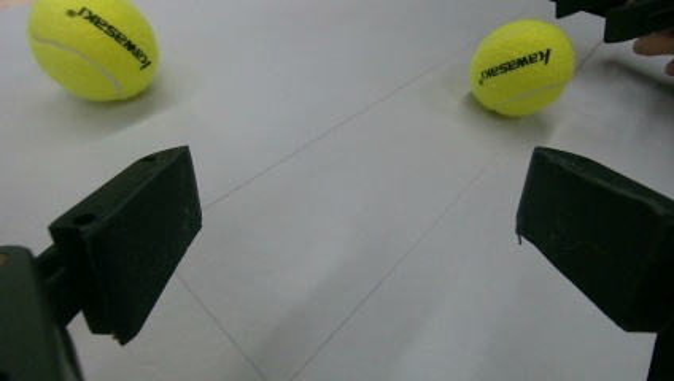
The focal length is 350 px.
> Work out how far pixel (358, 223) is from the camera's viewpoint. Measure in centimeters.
18.4
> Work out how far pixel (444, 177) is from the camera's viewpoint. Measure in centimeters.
21.6
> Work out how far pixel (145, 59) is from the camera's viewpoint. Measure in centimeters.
21.2
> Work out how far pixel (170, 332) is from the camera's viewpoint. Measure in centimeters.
13.6
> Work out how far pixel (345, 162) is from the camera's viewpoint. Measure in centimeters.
21.4
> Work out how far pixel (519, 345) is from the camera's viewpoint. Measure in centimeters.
15.0
